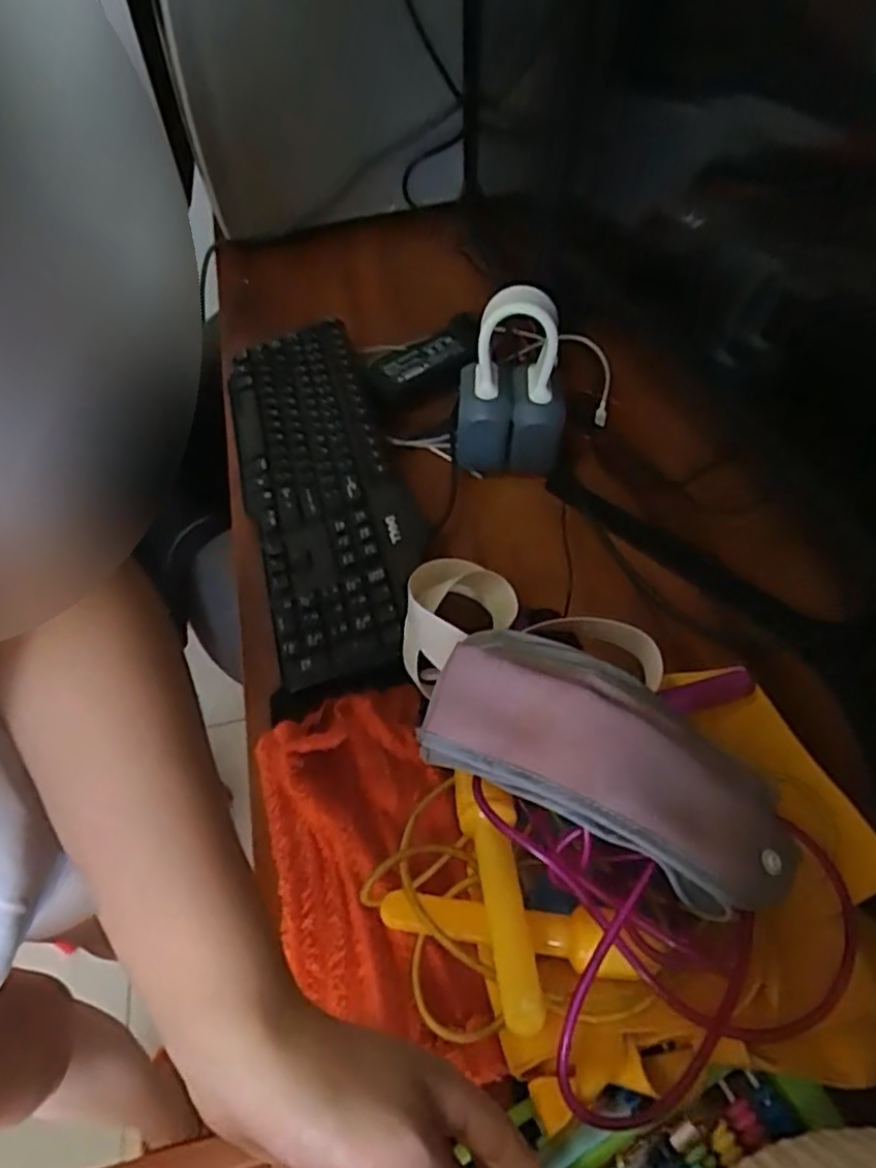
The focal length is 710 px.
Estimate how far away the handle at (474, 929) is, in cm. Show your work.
Edges: (379, 905), (628, 964)
Physical size ≈ 13.3 cm
Size in pixels = √((628 − 379)² + (964 − 905)²) = 256 px
Distance = focal length × physical size ÷ size in pixels = 710 × 13.3 ÷ 256 = 36.9 cm
